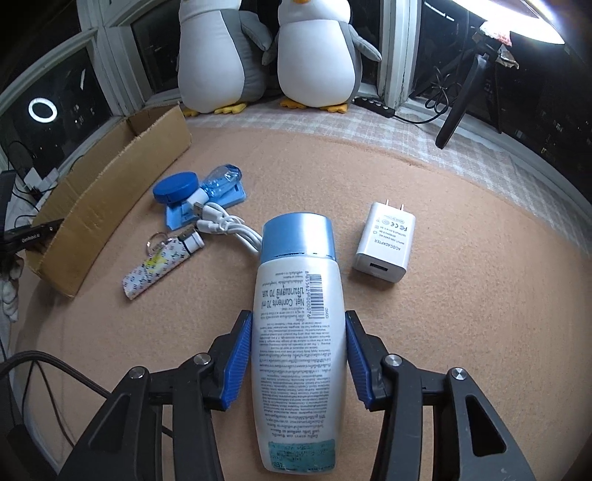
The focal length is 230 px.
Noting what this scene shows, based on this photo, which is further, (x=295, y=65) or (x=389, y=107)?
(x=389, y=107)

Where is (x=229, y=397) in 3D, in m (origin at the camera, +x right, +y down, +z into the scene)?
(-0.023, 0.048, 0.064)

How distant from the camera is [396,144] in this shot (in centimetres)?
23.2

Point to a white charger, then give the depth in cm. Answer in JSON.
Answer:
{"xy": [387, 242], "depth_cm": 13.6}

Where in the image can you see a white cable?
(226, 226)

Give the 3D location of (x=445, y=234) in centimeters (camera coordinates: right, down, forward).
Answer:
(12.5, -1.9, 16.3)

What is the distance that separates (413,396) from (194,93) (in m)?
0.44

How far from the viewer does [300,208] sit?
0.19m

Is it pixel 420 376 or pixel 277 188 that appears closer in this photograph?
pixel 420 376

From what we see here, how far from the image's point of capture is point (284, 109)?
0.30 metres

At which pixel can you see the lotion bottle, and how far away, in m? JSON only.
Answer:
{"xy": [298, 315], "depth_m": 0.096}

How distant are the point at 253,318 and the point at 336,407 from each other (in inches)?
2.32

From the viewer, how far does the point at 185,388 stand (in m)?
0.06

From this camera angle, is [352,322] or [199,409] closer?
[199,409]

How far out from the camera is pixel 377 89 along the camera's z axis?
29.9 cm

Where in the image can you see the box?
(100, 196)

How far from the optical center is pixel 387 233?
0.458 ft

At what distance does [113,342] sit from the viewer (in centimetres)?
13.2

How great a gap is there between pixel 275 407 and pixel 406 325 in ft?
0.31

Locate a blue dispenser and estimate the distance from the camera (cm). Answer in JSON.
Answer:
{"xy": [222, 185], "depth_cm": 18.6}

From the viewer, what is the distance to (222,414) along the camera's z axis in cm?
10.9

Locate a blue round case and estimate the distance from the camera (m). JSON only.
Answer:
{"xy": [176, 187], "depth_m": 0.189}

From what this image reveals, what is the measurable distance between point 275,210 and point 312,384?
139 millimetres
